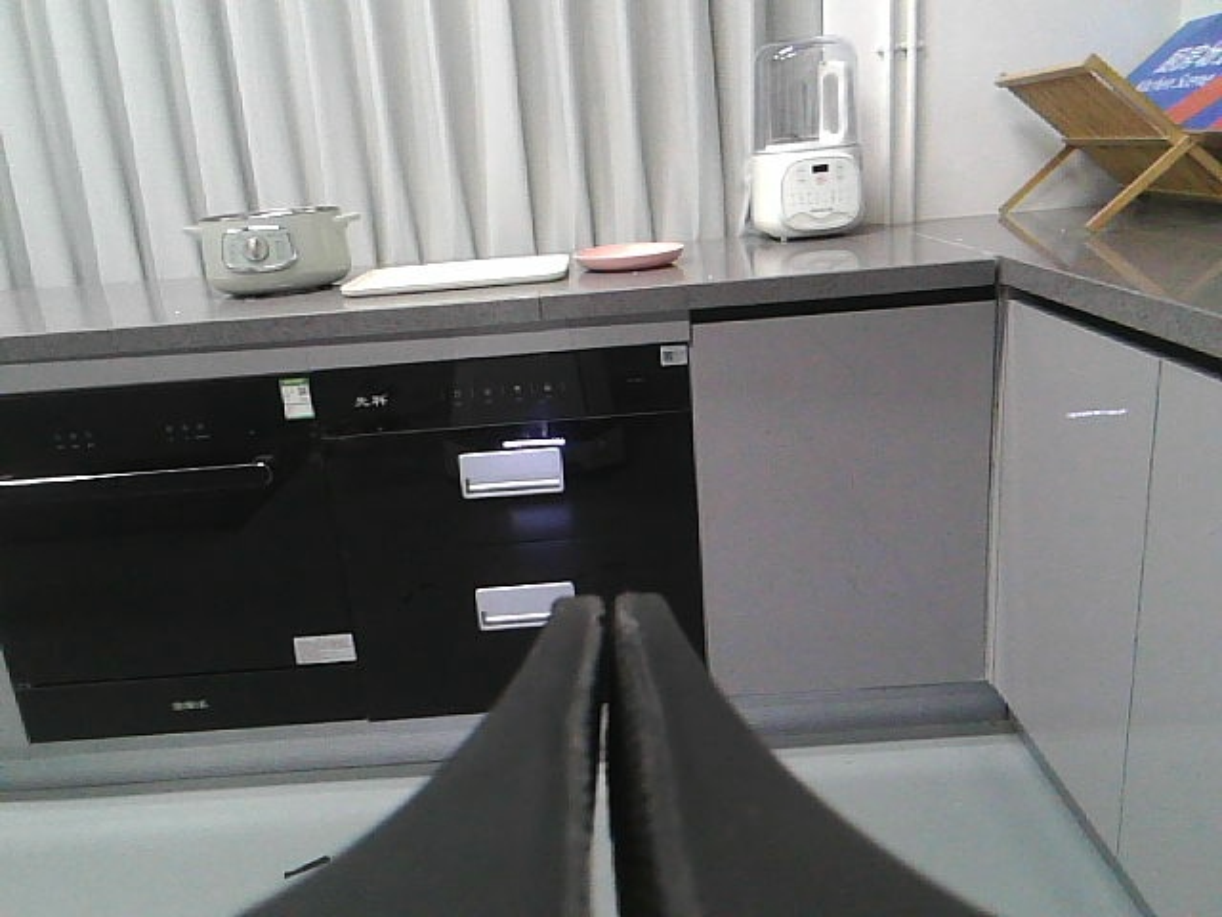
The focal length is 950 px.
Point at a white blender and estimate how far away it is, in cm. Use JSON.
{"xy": [806, 146], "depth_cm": 180.2}
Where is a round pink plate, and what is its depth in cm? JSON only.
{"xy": [631, 253], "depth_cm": 165.4}
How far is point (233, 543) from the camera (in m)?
1.559
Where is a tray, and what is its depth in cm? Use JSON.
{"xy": [455, 272], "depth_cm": 173.4}
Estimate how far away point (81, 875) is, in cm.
151.0
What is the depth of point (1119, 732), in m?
1.172
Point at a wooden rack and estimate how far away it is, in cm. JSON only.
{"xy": [1116, 125], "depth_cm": 161.8}
